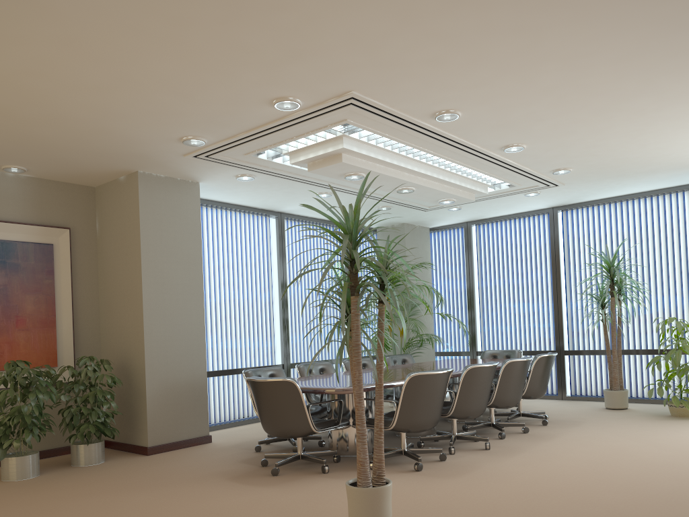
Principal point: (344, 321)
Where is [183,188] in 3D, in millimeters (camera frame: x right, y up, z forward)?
(-1842, 1518, 6783)

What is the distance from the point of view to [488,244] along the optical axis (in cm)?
1026

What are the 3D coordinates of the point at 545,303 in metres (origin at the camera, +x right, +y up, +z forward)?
(3.24, 0.30, 9.59)

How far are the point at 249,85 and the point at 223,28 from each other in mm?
806

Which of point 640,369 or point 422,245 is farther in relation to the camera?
point 422,245

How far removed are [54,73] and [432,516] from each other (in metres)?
3.87

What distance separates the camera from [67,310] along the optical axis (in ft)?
21.7

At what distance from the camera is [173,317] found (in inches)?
260

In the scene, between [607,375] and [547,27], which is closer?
[547,27]

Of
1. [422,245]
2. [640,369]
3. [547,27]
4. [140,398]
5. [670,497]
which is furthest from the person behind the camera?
[422,245]

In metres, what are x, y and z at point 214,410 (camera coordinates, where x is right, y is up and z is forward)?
(-1.74, -1.19, 7.97)

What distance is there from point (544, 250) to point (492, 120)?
474 cm

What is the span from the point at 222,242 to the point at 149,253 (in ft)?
6.11

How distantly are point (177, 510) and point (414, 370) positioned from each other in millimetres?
3262

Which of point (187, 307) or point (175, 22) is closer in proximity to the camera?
point (175, 22)

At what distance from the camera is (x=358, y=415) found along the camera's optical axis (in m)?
3.12

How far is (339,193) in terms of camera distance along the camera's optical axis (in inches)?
307

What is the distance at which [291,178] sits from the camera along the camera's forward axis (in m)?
6.87

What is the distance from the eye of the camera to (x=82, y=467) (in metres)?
5.84

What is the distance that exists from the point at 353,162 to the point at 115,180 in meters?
2.78

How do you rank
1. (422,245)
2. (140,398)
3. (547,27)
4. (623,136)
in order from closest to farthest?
(547,27), (623,136), (140,398), (422,245)

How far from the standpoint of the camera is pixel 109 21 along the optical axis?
3.37m

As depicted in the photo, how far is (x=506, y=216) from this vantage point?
9871 mm
